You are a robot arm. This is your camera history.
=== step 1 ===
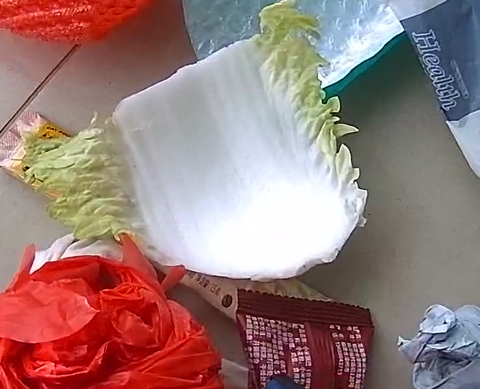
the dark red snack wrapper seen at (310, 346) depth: 19cm.
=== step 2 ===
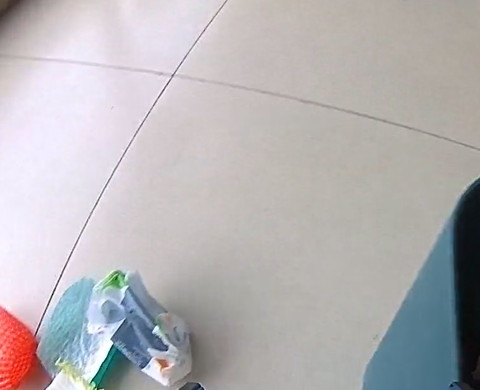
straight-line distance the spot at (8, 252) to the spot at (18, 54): 42cm.
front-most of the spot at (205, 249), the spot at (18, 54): The spot at (205, 249).
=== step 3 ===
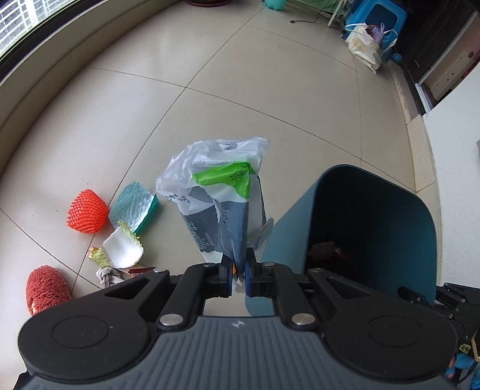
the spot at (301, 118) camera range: 65cm.
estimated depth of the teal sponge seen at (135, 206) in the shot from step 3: 44cm.
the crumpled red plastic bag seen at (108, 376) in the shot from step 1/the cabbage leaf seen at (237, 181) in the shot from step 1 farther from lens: The cabbage leaf.
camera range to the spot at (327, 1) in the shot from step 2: 85cm.
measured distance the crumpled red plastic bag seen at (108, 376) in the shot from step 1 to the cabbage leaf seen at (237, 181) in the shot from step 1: 9cm.
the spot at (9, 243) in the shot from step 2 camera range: 56cm.
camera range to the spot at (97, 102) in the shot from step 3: 55cm.
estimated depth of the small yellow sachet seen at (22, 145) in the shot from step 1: 20cm.
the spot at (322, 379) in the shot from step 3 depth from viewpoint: 4cm.
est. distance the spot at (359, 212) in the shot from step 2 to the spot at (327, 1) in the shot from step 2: 48cm.
